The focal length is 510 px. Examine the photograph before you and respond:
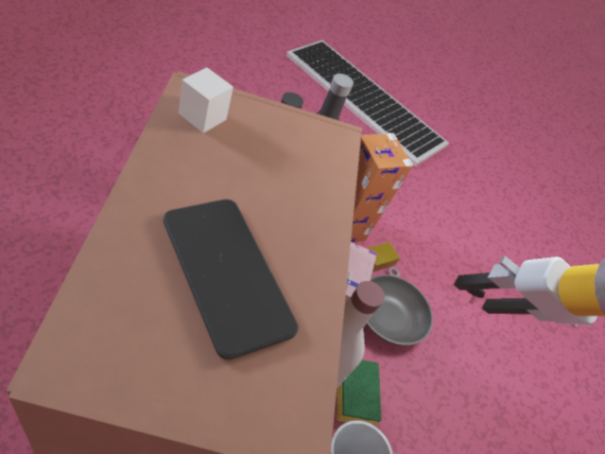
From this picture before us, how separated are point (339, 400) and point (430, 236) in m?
0.417

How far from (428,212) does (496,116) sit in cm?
46.3

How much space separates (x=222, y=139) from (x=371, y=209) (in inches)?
16.43

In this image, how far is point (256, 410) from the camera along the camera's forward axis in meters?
0.375

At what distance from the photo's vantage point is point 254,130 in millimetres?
559

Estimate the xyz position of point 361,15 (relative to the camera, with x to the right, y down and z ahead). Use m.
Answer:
(0.172, -0.619, 1.522)

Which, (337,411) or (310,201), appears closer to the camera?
(310,201)

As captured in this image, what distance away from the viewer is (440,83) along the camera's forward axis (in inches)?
55.35

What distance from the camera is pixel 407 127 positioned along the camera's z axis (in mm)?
1217

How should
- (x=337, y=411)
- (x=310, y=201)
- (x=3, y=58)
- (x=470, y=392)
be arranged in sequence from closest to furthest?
(x=310, y=201) < (x=337, y=411) < (x=470, y=392) < (x=3, y=58)

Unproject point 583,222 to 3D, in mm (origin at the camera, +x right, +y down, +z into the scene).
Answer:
(631, -10, 1204)

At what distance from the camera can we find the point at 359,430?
2.211 ft

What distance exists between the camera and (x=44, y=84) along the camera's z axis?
3.283 feet

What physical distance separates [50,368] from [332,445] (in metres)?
0.391

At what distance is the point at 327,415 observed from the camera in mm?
388

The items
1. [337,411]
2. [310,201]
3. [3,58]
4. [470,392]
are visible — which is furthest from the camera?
[3,58]

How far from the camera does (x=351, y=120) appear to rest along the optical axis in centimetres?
120.2

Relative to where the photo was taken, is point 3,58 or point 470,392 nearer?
point 470,392

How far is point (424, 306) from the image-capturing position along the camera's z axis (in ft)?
2.940

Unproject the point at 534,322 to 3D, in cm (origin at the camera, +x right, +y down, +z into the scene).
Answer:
(42.6, 17.5, 98.1)

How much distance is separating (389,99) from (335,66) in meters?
0.162

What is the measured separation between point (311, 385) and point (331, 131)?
0.996 ft
